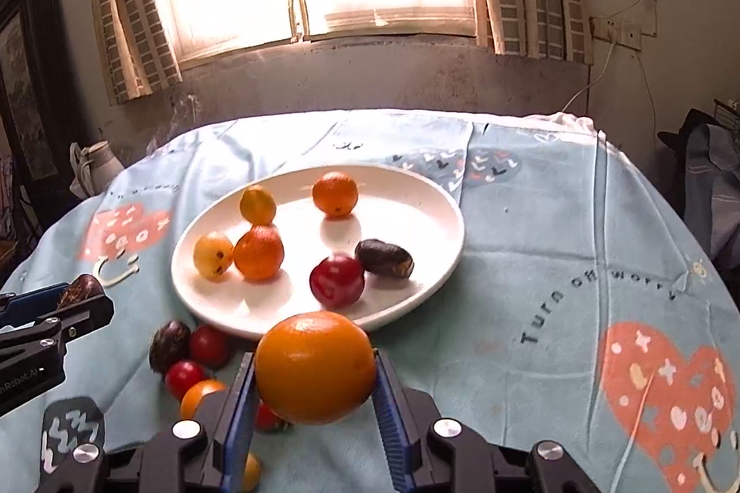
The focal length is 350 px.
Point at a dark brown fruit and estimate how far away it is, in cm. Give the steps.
Location: (382, 258)
Edge pixels: (354, 250), (412, 268)
Span in the image = √((412 − 354)² + (268 − 250)²) = 61 px
True span ≈ 4.3 cm
Depth = focal length × true span / span in the image = 350 × 4.3 / 61 = 24.7 cm
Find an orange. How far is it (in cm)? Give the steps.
Location: (315, 361)
Edge pixels: (255, 378), (374, 358)
Span in the image = √((374 − 255)² + (378 − 358)²) = 121 px
True span ≈ 3.7 cm
Depth = focal length × true span / span in the image = 350 × 3.7 / 121 = 10.7 cm
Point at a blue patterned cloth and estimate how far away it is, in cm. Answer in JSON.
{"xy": [582, 322], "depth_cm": 19.7}
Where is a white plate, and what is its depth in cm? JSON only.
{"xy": [401, 209], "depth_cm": 34.3}
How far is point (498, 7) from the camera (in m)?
0.562
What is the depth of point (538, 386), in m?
0.176
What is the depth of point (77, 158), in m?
1.075
